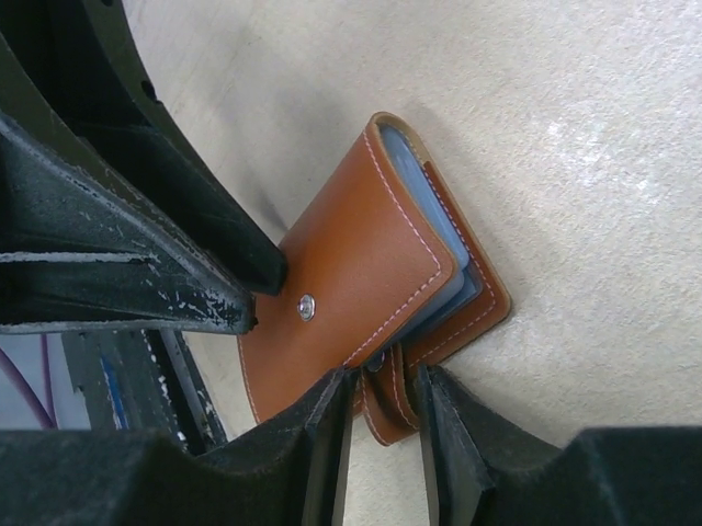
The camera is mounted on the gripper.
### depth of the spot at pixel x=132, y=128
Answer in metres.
The spot at pixel x=132, y=128 sits about 0.166 m away.

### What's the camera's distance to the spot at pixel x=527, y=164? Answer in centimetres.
Close to 13.3 cm.

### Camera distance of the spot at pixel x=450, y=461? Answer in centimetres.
About 8.1 cm.

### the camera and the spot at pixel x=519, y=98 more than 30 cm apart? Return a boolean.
false

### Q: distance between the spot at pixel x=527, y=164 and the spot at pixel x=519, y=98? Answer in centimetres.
approx 2.1 cm

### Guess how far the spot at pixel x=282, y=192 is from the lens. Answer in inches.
8.7 in from the camera.

